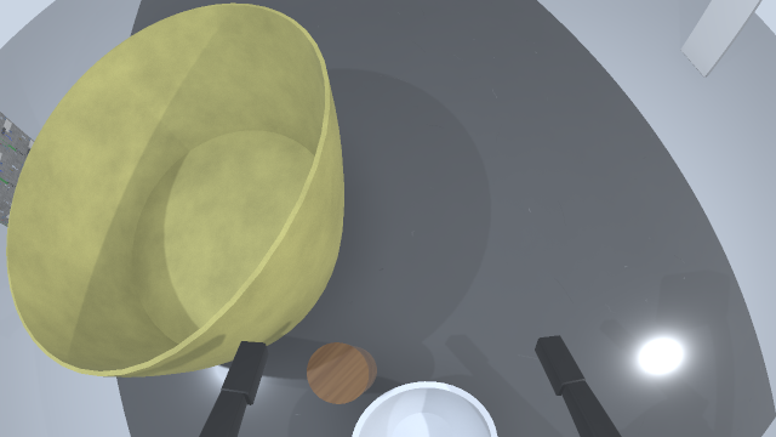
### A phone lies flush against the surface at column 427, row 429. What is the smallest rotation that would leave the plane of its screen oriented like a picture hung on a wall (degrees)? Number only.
90

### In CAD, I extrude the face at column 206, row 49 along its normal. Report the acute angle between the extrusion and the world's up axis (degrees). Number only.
86

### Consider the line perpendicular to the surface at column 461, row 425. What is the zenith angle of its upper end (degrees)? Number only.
38

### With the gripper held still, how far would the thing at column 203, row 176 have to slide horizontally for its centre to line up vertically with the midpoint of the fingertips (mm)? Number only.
183

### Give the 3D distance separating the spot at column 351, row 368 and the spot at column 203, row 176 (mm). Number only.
232

